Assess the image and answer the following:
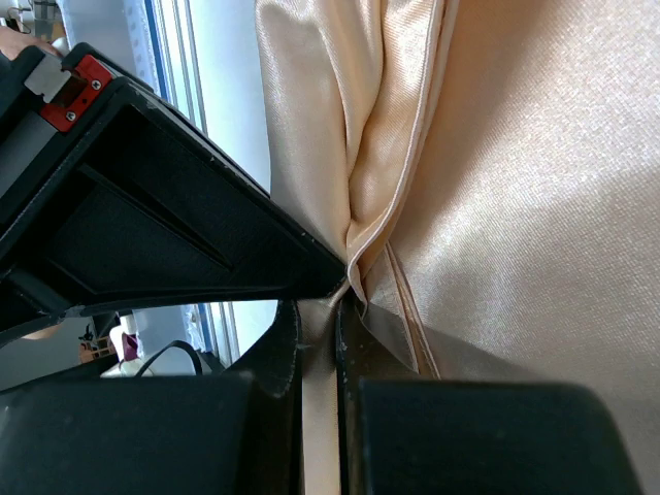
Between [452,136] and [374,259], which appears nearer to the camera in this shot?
[452,136]

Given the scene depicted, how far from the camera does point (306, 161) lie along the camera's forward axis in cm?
13.5

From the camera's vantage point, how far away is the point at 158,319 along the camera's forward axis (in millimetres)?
509

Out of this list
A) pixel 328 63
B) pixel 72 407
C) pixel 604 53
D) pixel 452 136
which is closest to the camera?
pixel 72 407

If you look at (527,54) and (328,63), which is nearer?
(527,54)

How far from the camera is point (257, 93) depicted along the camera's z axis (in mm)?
177

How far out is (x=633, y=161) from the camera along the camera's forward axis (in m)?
0.07

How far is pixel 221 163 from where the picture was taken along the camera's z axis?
116 millimetres

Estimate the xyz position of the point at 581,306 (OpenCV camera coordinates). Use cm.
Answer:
(5.3, 1.2, 8.4)

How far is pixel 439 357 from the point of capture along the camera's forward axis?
0.12 m

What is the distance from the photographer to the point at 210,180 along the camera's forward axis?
0.389ft

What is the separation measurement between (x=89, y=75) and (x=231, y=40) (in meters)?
0.10

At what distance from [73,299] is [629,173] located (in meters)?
0.14

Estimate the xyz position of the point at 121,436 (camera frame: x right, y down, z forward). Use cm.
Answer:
(-1.7, 1.5, 3.2)

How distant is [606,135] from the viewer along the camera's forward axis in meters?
0.07

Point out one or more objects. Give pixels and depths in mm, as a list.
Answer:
- napkin (536, 206): 87 mm

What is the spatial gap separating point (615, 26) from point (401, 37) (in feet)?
0.17

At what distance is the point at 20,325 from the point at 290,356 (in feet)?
0.27
